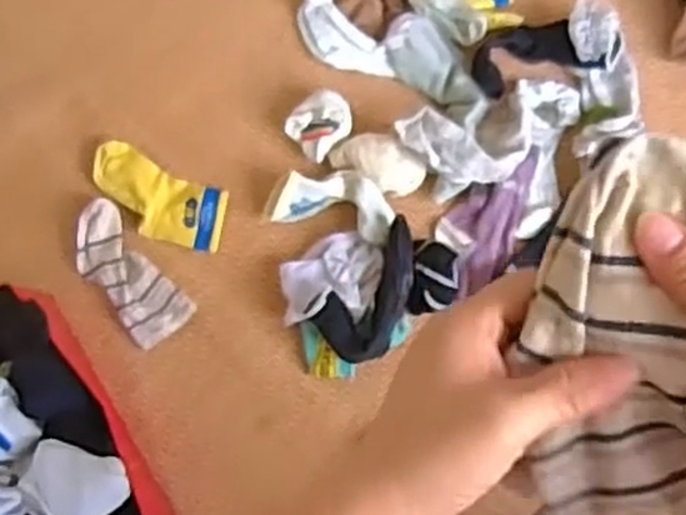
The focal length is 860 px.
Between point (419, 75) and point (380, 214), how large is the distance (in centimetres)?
15.0

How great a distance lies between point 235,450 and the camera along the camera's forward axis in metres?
0.839

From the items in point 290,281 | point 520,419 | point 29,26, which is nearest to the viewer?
point 520,419

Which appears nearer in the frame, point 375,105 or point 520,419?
point 520,419

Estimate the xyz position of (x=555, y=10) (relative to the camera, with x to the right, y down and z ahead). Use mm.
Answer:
(215, -251, 888)

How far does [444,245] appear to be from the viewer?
82.4cm

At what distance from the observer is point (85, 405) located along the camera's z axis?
766 mm

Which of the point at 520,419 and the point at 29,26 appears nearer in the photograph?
the point at 520,419

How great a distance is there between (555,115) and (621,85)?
0.218 ft

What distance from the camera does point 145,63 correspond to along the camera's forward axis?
90.2 cm

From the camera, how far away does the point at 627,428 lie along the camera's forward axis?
352 mm

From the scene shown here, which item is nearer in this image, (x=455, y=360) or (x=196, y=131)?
(x=455, y=360)

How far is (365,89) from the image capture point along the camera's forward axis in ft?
2.906

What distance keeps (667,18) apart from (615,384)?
63.2 cm

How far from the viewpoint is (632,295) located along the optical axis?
336mm

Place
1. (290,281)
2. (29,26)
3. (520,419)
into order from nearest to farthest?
(520,419) → (290,281) → (29,26)

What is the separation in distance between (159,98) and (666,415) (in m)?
0.675

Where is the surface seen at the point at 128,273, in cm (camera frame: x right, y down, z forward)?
(-21.6, 1.6, 85.7)

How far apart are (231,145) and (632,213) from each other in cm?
59.5

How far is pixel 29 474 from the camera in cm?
72.8

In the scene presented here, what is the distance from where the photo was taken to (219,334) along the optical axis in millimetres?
852

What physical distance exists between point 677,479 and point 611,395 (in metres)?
0.051

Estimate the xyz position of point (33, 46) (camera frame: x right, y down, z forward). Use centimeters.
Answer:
(-34.0, -23.1, 92.9)
